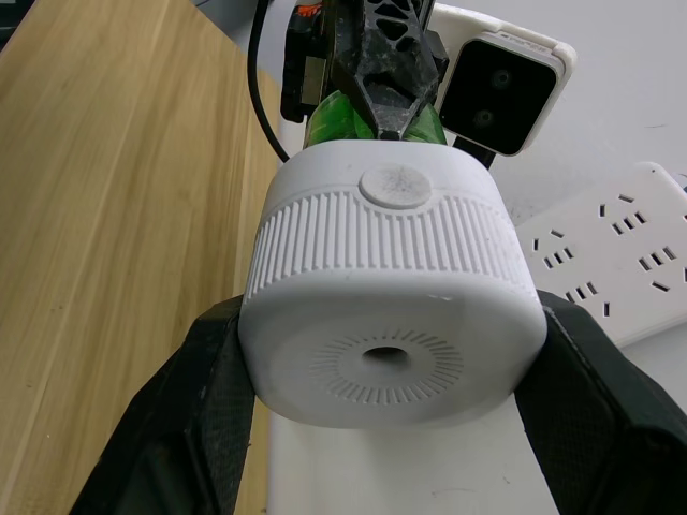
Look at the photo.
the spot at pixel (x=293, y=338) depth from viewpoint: 7.4 cm
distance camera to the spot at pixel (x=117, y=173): 36.9 cm
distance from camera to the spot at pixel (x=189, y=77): 51.1 cm
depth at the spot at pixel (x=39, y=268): 28.5 cm
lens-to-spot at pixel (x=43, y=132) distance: 32.8 cm
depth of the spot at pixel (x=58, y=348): 27.6 cm
